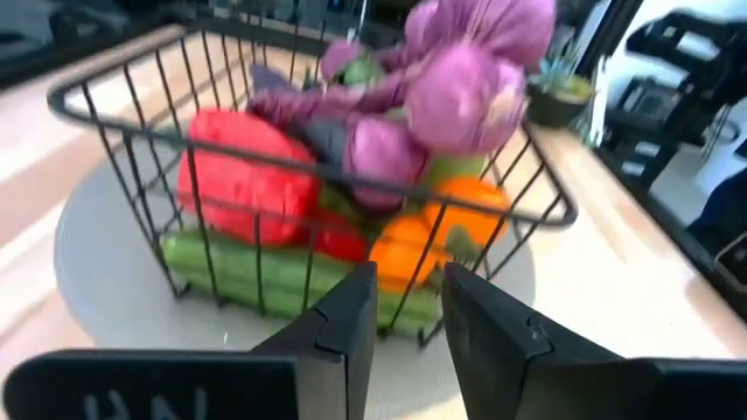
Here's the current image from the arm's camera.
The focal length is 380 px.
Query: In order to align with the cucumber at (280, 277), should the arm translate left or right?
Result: Left.
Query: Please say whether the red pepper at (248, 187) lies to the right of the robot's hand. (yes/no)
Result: No.
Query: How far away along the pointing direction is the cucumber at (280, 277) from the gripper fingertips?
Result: 95 millimeters.
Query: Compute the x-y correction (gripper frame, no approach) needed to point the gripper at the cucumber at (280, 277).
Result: Left by 66 millimeters; down by 53 millimeters.
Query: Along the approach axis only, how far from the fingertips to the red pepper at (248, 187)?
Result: 99 millimeters.
